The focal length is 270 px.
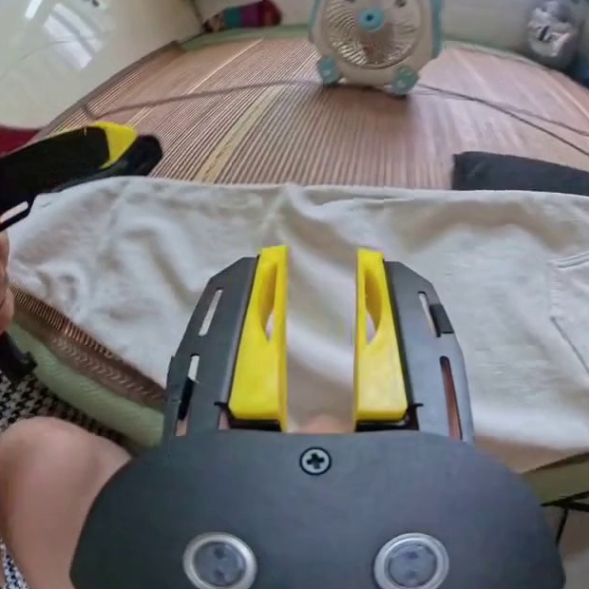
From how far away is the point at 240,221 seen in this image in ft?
1.02

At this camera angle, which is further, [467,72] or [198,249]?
[467,72]

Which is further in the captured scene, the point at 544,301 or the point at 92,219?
the point at 92,219

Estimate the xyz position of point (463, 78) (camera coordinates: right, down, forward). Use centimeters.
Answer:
(46.0, -59.2, 48.0)

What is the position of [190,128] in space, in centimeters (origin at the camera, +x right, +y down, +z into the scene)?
(-23.1, -33.9, 47.2)

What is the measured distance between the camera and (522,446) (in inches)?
5.47

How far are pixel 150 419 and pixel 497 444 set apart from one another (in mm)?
336

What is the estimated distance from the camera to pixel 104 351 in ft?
0.96

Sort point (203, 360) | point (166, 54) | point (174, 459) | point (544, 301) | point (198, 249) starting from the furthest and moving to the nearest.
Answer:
1. point (166, 54)
2. point (198, 249)
3. point (544, 301)
4. point (203, 360)
5. point (174, 459)

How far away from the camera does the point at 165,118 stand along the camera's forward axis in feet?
1.77

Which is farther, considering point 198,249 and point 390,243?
point 198,249

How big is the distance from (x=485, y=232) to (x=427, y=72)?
627mm

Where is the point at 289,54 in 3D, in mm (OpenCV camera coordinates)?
(-42, -788, 657)

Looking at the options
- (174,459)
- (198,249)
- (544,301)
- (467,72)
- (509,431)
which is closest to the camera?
(174,459)

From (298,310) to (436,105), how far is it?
0.52 meters

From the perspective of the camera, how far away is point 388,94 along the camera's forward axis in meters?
0.45

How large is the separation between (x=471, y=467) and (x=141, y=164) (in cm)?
53.0

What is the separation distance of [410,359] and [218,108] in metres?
0.65

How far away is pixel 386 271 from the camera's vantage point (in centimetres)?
9.7

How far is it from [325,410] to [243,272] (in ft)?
0.50

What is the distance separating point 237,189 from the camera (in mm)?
324

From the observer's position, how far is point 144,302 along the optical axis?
287 millimetres

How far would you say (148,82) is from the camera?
765mm
